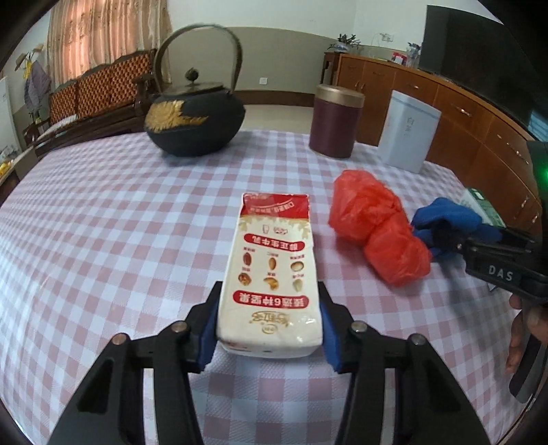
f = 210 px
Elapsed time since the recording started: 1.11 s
Q1. what depth is point (x=106, y=132) at
A1. Approx. 125.3 cm

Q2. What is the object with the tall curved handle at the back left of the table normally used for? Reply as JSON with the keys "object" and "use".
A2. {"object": "kettle", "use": "boiling or pouring water"}

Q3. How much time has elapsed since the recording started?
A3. 1.11 s

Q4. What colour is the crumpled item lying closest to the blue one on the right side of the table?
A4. Red

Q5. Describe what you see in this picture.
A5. A black gripper faces a white container with a red-and-white label on a checked tablecloth, with a kettle, a dark cylinder, a pale box and crumpled red and blue items around it, and a bench and wooden cabinet in the background.

